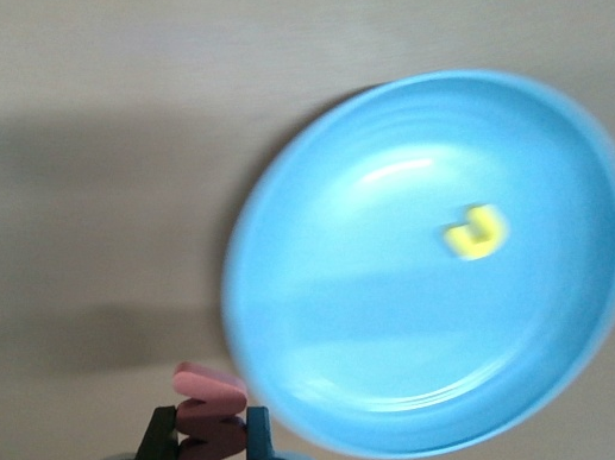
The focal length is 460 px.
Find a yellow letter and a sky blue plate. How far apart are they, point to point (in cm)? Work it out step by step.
Yellow letter: pixel (474, 232), depth ~ 22.9 cm
Sky blue plate: pixel (334, 332), depth ~ 24.3 cm
Difference in the image plane ~ 8.5 cm
Depth difference = 24.3 - 22.9 = 1.4 cm
Straight-line distance = sqrt(difference in the image plane**2 + depth difference**2) = sqrt(8.5**2 + 1.4**2) = 8.6 cm
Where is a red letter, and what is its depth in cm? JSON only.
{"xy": [211, 391], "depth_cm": 14.6}
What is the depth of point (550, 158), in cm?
21.7
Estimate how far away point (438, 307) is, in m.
0.243
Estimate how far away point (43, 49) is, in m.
0.195
